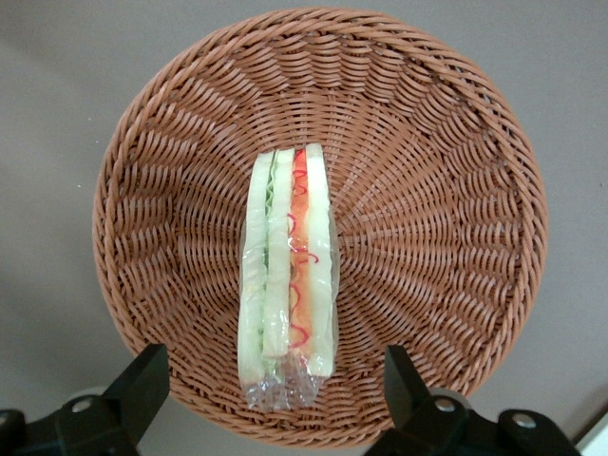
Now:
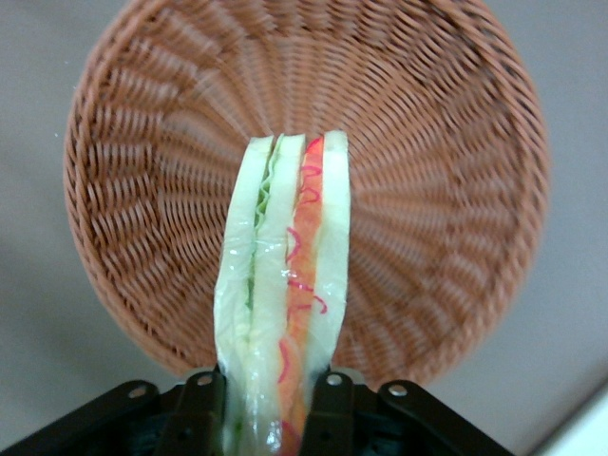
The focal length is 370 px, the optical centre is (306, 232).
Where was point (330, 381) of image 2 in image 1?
on the gripper
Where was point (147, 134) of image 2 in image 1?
[169, 185]
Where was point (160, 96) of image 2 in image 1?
[180, 150]
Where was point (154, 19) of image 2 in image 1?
[179, 87]
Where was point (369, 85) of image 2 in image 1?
[376, 138]
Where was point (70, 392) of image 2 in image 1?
hidden
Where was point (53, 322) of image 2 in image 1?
[73, 363]
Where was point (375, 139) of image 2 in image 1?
[383, 187]
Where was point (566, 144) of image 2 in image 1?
[558, 185]
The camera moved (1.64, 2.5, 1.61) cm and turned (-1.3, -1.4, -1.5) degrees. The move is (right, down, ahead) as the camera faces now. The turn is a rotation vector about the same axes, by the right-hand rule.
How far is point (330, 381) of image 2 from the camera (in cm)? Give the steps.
Match in image 1: it moves with the camera, so can't triangulate
Depth: about 11.6 cm
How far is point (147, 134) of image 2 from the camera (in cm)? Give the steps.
Match in image 1: (169, 185)
Lens distortion: small
Without the rotation = (169, 185) rotated by (1.3, 1.4, 1.5) degrees = (180, 173)
Disparity in y = 173 - 134 = 39 px
Pixels from centre = 173 - 232 = -59 px
Depth = (focal length * move down - pixels from centre * move ahead) / disparity = (370 * 2.5 - (-59) * 1.61) / 39 = (925 - (-94.99)) / 39 = 1019.99 / 39 = 26.2 cm
